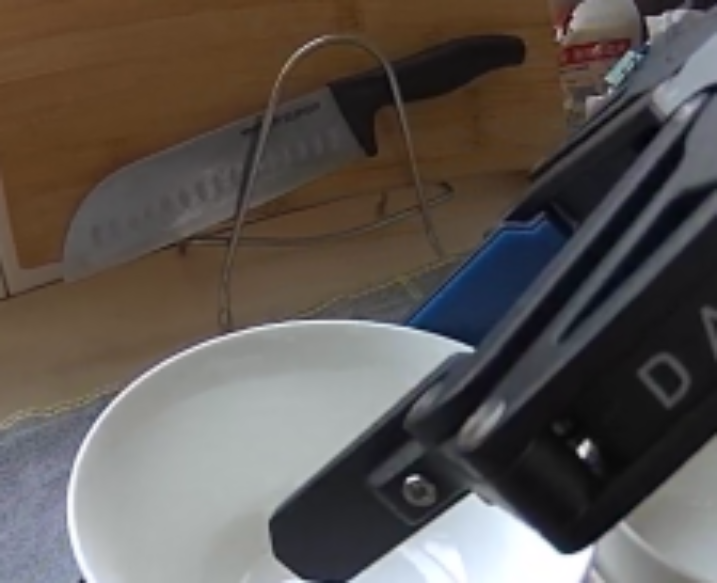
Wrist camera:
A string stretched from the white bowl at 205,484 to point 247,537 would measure 1.6 centimeters.
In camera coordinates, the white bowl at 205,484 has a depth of 17.8 centimeters.
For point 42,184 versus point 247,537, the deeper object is point 42,184.
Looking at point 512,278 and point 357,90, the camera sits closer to point 512,278.
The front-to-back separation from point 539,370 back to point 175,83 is 31.5 centimeters.
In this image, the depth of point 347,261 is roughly 48.8 centimeters.
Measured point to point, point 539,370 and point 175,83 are 35.6 centimeters apart.
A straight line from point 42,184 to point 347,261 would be 19.4 centimeters long.
